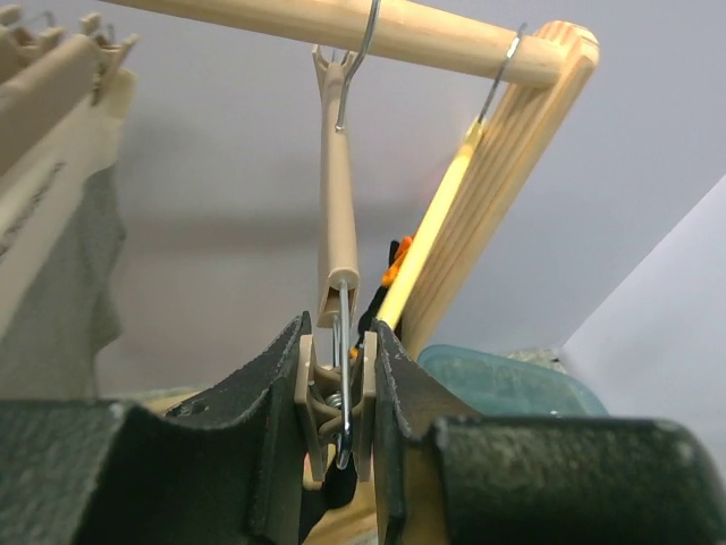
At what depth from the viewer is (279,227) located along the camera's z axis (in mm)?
515

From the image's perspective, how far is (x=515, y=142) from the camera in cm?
31.5

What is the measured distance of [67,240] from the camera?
0.29 m

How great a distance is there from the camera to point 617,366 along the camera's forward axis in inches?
34.70

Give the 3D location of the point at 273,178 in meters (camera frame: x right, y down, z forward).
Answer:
(-0.092, -0.102, 0.468)

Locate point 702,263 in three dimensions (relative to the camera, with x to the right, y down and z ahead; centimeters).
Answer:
(58.0, -1.9, 74.6)

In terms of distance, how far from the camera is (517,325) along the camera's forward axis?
34.41 inches

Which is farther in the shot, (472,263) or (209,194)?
(209,194)

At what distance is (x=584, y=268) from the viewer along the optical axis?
0.80 metres

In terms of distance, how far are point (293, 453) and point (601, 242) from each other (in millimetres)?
787

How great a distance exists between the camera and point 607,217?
0.70 m

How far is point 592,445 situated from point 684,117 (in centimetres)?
73.9

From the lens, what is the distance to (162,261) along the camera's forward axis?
19.49 inches

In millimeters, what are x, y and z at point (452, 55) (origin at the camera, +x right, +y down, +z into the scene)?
(49, -119, 239)

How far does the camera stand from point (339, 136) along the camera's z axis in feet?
0.66

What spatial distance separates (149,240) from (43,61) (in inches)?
10.62

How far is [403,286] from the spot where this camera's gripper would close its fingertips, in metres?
0.10

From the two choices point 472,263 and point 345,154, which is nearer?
point 345,154

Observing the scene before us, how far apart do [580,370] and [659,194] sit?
1.378ft

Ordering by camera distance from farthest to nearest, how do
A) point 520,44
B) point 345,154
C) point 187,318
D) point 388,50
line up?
point 187,318 > point 520,44 > point 388,50 > point 345,154

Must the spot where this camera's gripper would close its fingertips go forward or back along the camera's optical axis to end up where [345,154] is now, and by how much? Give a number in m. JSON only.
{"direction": "forward", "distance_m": 0.040}

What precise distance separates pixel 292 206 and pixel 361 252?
0.13 meters

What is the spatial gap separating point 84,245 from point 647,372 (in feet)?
3.02

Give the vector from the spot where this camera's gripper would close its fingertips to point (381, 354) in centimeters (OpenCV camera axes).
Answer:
(1.1, 0.2, -4.1)

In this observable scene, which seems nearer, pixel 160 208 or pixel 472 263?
pixel 472 263

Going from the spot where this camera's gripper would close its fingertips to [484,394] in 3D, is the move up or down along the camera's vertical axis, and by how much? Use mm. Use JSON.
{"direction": "down", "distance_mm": 204}

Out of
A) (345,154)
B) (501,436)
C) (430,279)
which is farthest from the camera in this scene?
(430,279)
